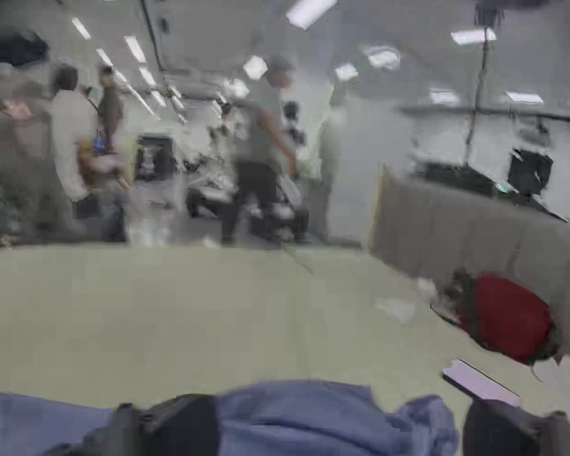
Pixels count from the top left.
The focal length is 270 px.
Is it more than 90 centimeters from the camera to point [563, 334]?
nope
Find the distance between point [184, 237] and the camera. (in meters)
2.605 meters
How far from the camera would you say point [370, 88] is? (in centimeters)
638.7 centimeters
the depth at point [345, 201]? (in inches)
125.2 inches
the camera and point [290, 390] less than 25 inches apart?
yep
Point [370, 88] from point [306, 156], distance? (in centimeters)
455.7 centimeters
